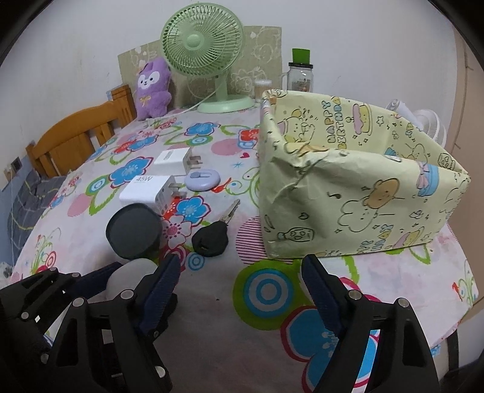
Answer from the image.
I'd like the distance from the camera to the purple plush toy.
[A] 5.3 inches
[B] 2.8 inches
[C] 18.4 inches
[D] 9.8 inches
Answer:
C
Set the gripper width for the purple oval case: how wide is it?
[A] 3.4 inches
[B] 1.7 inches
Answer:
B
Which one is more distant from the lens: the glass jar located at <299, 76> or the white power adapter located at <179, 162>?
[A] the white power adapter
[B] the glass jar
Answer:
B
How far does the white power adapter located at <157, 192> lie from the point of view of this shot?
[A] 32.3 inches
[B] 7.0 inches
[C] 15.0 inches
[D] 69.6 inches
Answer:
B
